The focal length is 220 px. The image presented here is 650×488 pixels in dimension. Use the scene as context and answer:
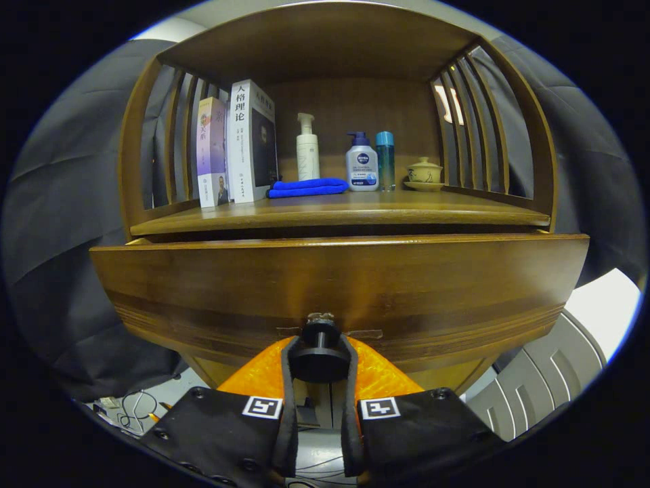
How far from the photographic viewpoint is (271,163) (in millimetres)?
429

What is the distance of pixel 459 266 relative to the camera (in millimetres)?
131

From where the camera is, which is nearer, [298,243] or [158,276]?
[298,243]

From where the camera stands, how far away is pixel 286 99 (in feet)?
1.471

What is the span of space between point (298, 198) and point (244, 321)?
230mm

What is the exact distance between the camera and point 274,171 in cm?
44.8

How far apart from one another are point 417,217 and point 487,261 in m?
0.072

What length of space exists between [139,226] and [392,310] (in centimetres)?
33.0

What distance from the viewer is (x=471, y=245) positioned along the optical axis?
0.125 metres

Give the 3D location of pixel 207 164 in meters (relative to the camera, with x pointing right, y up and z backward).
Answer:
(-0.196, 0.155, -0.313)

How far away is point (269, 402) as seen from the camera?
0.205 ft

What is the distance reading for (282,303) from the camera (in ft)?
0.499

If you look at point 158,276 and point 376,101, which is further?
point 376,101

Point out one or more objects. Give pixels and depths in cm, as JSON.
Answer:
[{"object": "small lidded cup", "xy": [424, 172], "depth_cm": 39.9}, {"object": "blue-capped lotion bottle", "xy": [362, 164], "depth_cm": 39.5}, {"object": "folded blue cloth", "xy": [307, 188], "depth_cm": 36.8}, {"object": "wooden countertop", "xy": [462, 211], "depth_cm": 17.0}, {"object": "white pump bottle", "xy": [307, 148], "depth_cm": 39.9}]

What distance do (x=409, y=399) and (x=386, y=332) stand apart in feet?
0.307

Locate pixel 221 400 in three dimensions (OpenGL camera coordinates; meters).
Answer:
(-0.041, -0.070, -0.058)

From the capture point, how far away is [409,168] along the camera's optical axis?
42.3 centimetres

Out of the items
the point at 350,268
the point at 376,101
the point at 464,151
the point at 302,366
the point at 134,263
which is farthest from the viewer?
the point at 376,101
